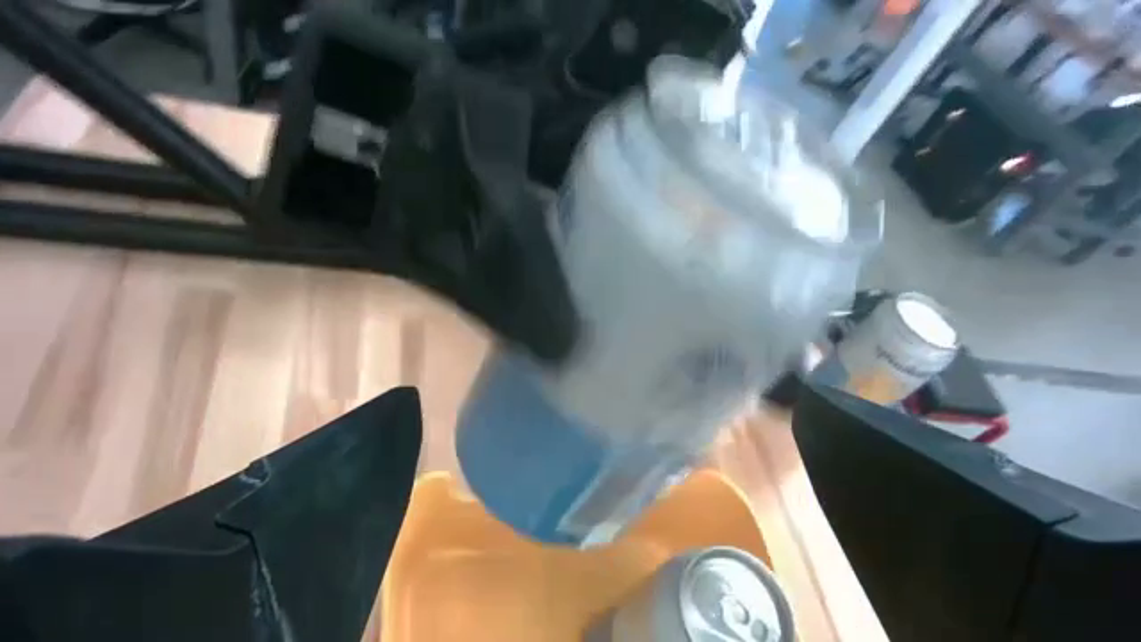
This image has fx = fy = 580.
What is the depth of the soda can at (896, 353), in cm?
43.3
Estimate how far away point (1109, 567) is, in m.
0.052
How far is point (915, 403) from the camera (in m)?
1.465
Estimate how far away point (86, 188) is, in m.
0.402
